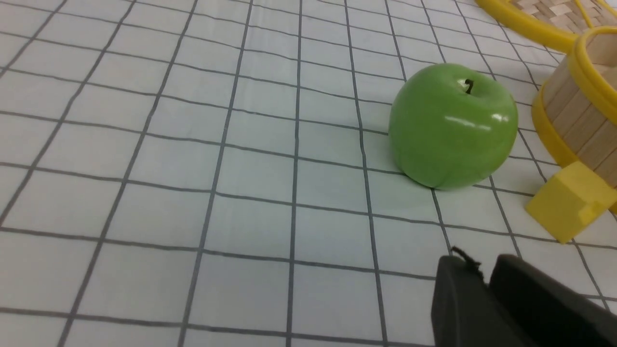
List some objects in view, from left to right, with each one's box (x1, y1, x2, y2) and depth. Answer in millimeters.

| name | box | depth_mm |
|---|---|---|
| green apple | [389, 64, 518, 189] | 254 |
| yellow cube | [525, 161, 617, 243] | 274 |
| round wooden basket | [532, 27, 617, 187] | 339 |

